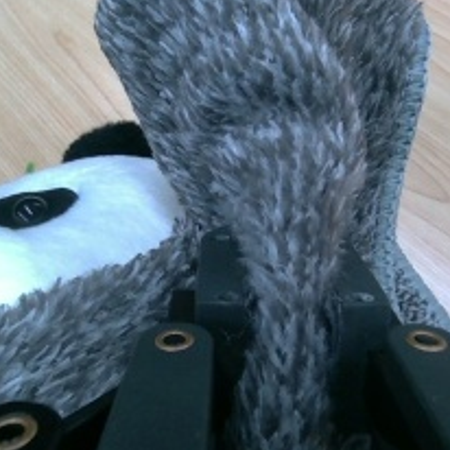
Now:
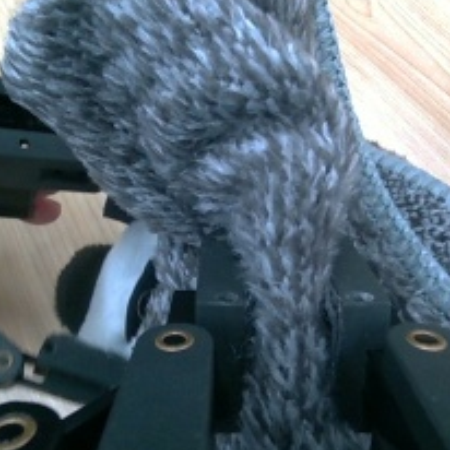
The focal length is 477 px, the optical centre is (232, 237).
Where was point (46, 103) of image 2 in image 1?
moved
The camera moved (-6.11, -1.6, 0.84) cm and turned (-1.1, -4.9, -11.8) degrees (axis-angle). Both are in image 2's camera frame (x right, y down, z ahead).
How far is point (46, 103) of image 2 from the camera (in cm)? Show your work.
In image 1: it moved, so can't triangulate
Estimated depth ≈ 8.7 cm
